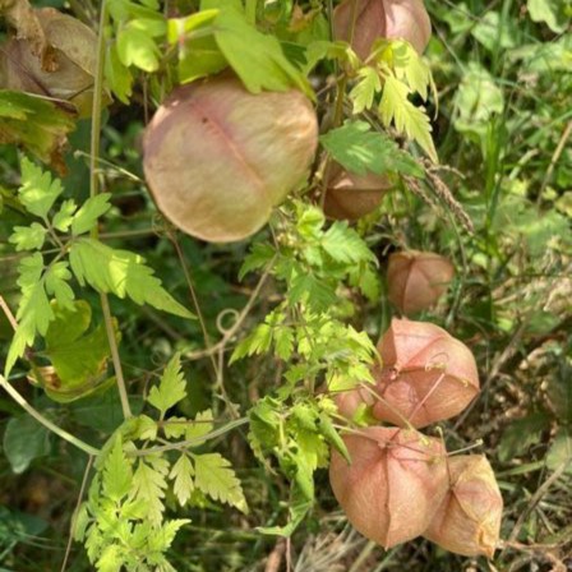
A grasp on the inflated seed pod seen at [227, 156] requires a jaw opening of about 3.2 cm.
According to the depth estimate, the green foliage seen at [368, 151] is 35.9 cm from the camera.
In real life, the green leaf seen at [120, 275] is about 3.1 cm long.
